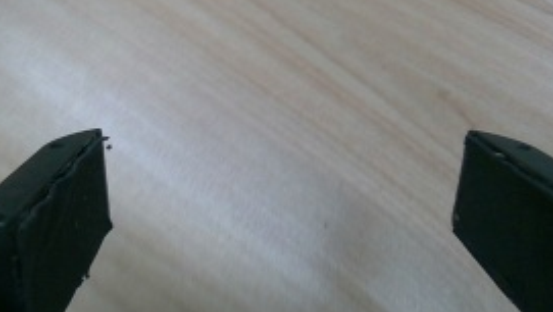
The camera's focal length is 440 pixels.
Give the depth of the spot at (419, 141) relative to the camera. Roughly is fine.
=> Around 6 in.
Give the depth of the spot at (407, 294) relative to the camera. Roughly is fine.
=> Around 5 in.
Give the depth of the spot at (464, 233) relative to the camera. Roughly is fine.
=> Around 4 in.
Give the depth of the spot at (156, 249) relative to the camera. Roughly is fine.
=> Around 5 in.
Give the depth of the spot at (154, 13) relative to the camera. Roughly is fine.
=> Around 6 in.
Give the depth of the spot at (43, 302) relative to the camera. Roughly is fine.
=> Around 3 in.
